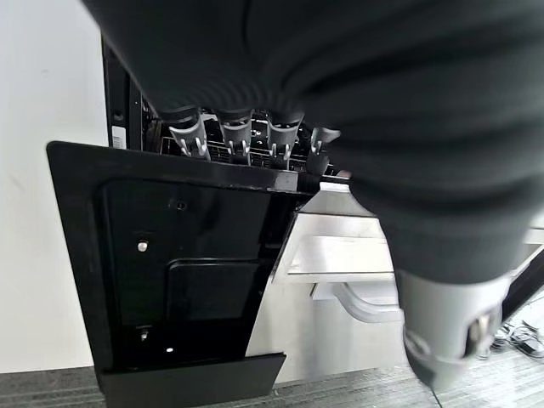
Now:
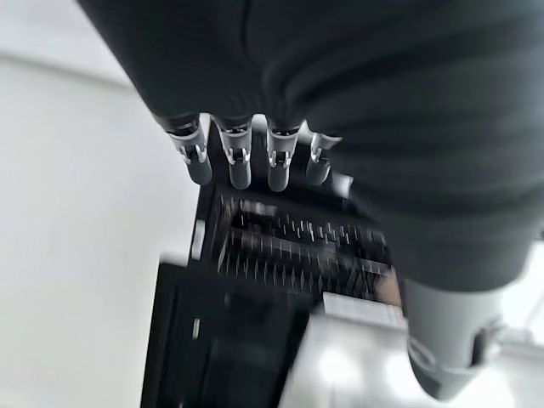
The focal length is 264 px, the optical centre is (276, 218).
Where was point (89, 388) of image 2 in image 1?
[41, 336]
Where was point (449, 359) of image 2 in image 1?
on the gripper
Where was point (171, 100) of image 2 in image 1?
on the gripper
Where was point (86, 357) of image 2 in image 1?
[23, 309]
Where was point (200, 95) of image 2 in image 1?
on the gripper
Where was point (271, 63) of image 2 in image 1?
on the gripper
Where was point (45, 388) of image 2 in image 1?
out of view
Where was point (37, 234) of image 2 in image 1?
out of view
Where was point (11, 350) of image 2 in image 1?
out of view
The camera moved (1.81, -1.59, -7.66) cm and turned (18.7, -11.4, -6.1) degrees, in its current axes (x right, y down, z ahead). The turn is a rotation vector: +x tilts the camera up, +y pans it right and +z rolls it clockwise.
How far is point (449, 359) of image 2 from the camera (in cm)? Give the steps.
Same point in image 1: it moves with the camera, so can't triangulate
Depth by eye: about 10.8 cm
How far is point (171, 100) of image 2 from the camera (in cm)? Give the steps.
Same point in image 1: it moves with the camera, so can't triangulate
Depth by eye: about 8.2 cm
